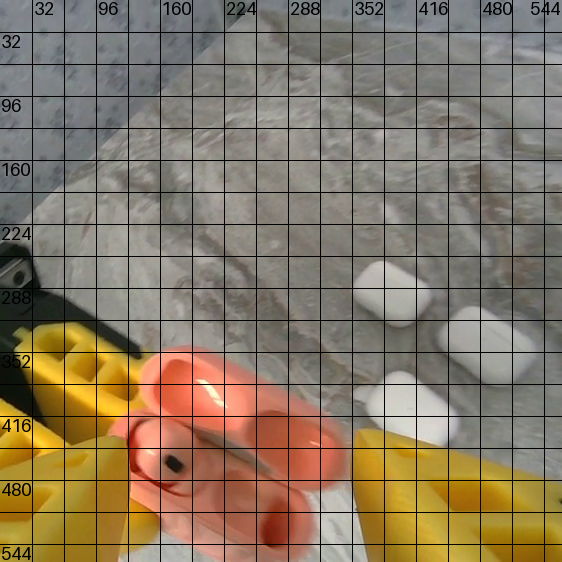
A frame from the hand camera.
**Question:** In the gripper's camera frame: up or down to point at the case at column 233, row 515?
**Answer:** down

